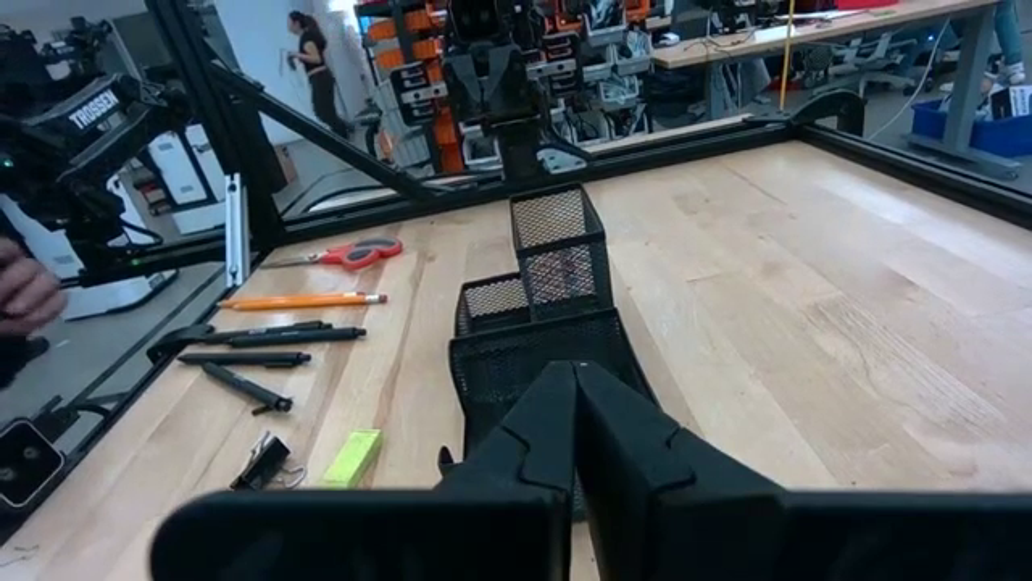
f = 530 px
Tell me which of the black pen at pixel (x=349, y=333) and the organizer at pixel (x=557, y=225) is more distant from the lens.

The black pen

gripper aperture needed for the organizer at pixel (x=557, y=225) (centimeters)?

4.9 centimeters

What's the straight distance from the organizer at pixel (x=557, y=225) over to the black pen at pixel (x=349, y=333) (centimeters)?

21.2 centimeters

